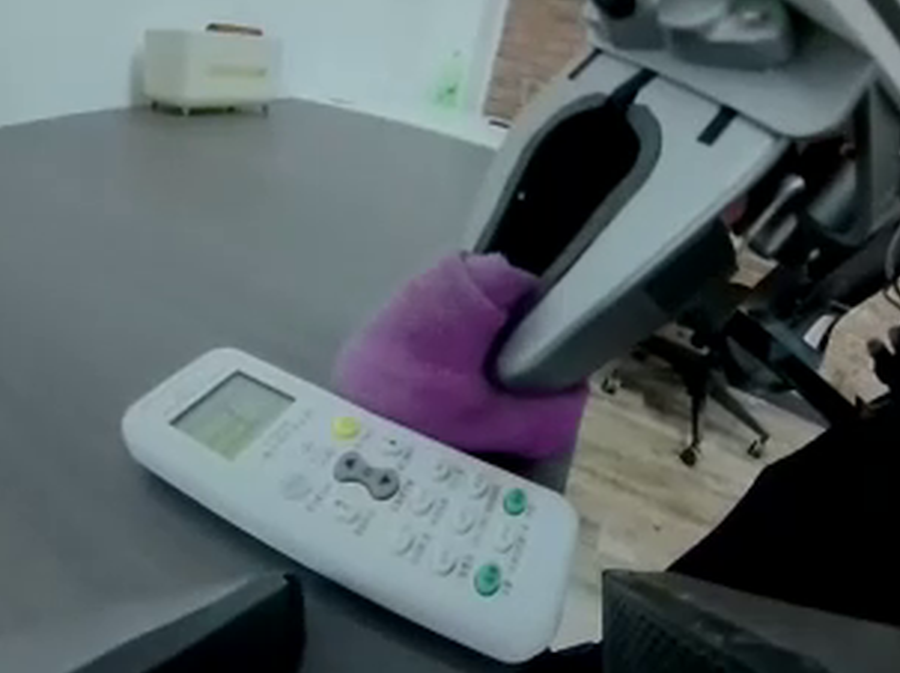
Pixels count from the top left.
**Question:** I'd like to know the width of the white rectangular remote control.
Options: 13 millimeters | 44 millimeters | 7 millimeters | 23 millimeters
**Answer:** 44 millimeters

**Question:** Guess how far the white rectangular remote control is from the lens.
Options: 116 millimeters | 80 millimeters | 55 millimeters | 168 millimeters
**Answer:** 116 millimeters

